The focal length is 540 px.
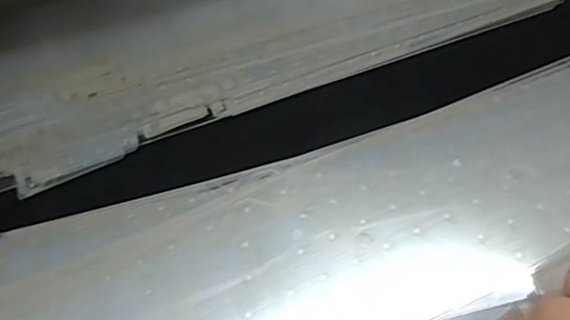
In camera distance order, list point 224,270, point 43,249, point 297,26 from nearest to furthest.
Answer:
point 224,270, point 43,249, point 297,26

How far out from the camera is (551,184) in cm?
28.4

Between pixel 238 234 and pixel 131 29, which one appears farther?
pixel 131 29

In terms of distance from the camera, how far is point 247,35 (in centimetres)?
41.8

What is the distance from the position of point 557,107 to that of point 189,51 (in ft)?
0.86

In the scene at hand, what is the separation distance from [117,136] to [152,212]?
0.09 metres

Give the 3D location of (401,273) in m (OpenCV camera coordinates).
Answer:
(0.062, 0.059, 0.275)

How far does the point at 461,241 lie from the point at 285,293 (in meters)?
0.10

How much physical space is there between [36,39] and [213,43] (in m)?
0.16

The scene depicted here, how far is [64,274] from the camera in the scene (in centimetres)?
31.8

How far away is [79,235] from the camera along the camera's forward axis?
33.2cm

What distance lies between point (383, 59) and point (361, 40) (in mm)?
21

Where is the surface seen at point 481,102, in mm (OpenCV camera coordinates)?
(124, -36, 328)

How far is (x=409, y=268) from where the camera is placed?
0.907 ft

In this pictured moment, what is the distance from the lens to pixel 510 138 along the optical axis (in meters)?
0.30

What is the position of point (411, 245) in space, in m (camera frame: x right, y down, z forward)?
(0.069, 0.046, 0.282)

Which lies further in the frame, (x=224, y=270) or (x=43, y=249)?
(x=43, y=249)

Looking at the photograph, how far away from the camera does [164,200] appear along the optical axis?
1.100 ft

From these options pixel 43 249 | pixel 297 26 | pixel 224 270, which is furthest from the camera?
pixel 297 26

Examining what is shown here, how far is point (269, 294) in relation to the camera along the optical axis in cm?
28.5

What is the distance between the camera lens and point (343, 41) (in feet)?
1.31

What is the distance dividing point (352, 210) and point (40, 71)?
282 mm
